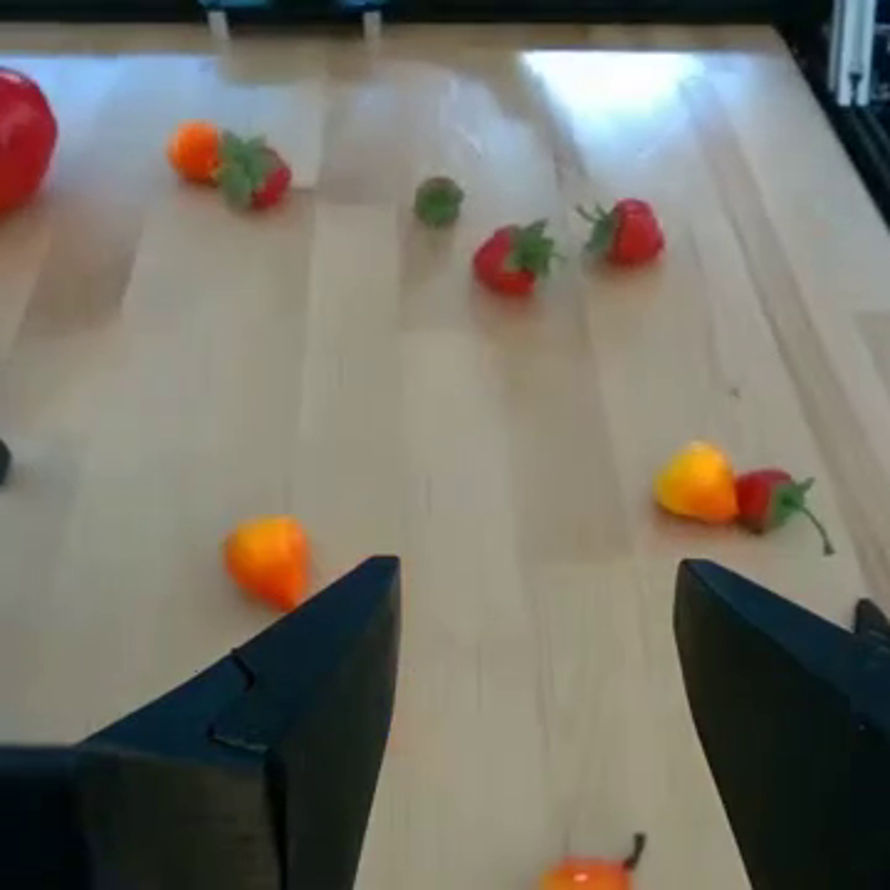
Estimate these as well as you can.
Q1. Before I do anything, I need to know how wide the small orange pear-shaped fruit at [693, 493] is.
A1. about 3.0 cm

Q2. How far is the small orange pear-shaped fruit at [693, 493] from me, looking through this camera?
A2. about 32.4 cm

